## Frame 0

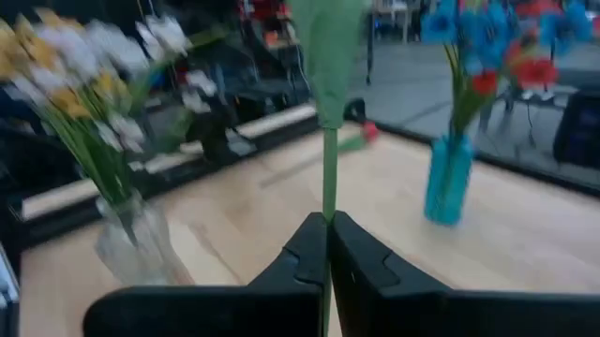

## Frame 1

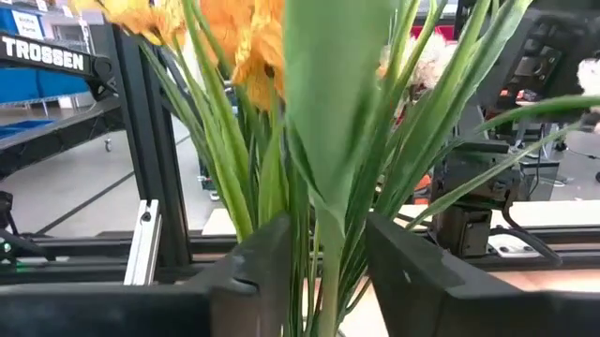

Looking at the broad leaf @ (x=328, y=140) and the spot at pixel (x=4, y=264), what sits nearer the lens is the broad leaf @ (x=328, y=140).
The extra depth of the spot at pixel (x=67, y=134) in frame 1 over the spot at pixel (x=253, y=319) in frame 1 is 35.7 centimeters.
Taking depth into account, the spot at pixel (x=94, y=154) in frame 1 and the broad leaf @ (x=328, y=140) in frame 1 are 435.0 centimeters apart.
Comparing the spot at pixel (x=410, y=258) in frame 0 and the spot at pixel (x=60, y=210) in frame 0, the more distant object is the spot at pixel (x=60, y=210) in frame 0.
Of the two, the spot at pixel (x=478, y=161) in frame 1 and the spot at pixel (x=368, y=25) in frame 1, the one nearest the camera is the spot at pixel (x=368, y=25) in frame 1.
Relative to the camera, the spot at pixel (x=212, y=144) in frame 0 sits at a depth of 63.1 centimeters.
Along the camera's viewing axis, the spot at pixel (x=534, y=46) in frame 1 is 17.9 centimeters out.
